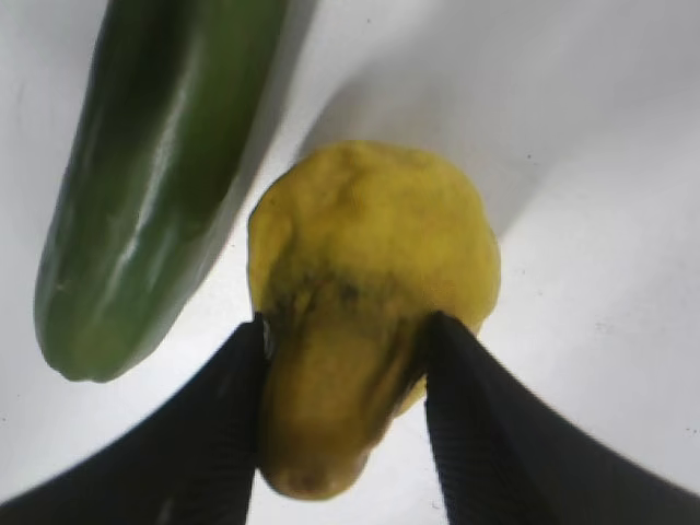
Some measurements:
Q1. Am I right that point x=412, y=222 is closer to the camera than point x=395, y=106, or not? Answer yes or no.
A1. Yes

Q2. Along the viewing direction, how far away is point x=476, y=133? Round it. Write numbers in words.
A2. Sixteen centimetres

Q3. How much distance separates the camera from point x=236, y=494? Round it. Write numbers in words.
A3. Nine centimetres

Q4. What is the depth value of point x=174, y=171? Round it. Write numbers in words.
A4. Thirteen centimetres

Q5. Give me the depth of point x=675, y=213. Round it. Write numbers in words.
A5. Sixteen centimetres

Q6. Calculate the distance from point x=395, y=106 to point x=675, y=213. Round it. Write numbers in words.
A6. Nine centimetres

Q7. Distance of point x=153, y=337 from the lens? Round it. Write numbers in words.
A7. Sixteen centimetres

